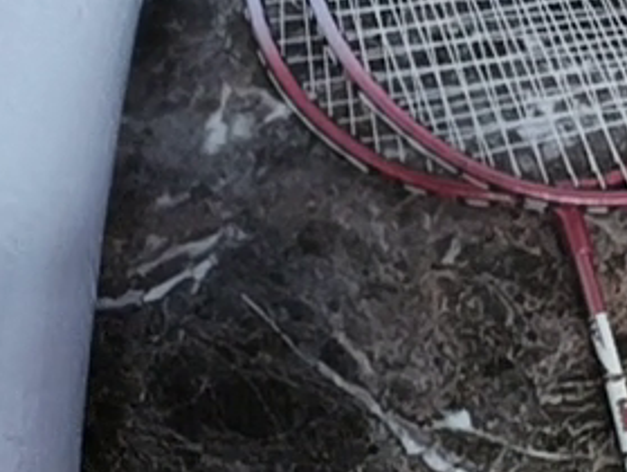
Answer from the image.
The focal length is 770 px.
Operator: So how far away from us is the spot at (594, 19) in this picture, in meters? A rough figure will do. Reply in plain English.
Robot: Looking through the camera, the spot at (594, 19) is about 0.28 meters away.
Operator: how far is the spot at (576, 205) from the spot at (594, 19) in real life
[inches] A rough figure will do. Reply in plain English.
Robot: In the real scene, the spot at (594, 19) and the spot at (576, 205) are separated by 4 inches, point to point.
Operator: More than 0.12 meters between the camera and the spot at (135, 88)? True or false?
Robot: true
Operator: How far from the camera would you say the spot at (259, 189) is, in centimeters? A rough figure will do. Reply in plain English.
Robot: Seen from the camera, the spot at (259, 189) lies at a depth of 26 centimeters.
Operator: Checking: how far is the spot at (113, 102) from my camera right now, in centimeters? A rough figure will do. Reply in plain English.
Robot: The depth of the spot at (113, 102) is 24 centimeters.
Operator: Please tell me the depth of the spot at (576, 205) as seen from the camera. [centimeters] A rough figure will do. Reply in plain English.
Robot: From the viewpoint of this photo, the spot at (576, 205) is 24 centimeters away.
